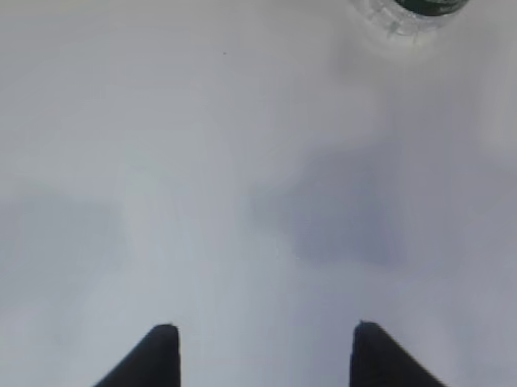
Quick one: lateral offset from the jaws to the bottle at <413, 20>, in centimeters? 8.6 right
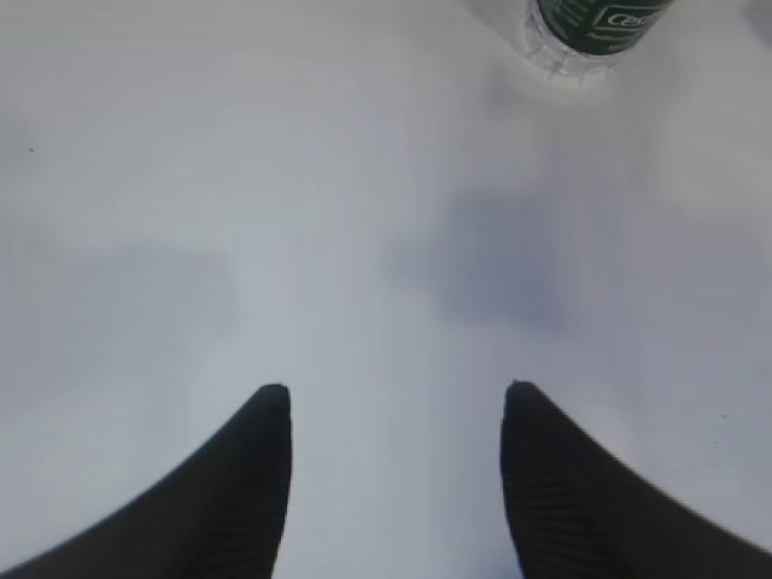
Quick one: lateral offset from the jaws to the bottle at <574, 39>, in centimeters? 8.5 right
